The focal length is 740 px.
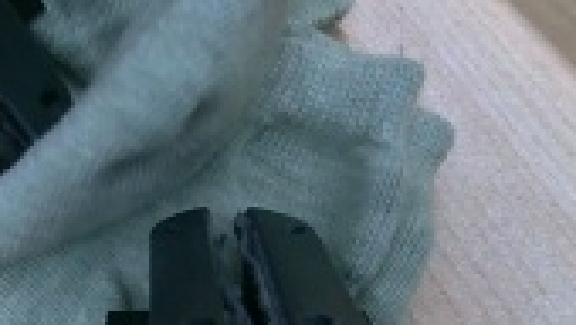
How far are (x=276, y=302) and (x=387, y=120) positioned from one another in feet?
0.112

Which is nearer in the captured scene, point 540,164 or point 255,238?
point 255,238

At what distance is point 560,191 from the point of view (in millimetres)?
124

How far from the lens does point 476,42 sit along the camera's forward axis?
13.5 cm

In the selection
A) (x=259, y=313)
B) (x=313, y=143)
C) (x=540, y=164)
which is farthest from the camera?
(x=540, y=164)

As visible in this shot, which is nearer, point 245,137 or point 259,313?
point 259,313

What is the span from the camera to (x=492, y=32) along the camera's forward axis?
13.6 cm

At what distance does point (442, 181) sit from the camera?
4.91 inches

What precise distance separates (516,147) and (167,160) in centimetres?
6.3

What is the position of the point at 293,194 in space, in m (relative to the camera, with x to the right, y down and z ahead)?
(0.000, 0.004, 0.099)

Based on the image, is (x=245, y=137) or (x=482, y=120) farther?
(x=482, y=120)

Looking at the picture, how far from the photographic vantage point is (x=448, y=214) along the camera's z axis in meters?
0.122

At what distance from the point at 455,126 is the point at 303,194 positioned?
4.0 cm

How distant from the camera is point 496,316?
0.116 meters

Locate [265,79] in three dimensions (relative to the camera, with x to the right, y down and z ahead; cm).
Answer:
(-0.3, -1.1, 9.8)

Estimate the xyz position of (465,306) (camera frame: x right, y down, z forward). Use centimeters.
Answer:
(2.7, 2.2, 11.7)

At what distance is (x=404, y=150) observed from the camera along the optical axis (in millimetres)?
100

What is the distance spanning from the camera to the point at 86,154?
84 mm

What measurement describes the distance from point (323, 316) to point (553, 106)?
7.6 cm

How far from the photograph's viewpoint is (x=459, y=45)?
0.442ft

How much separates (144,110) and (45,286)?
28 millimetres

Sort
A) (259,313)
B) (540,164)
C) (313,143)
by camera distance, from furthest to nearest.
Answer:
(540,164), (313,143), (259,313)
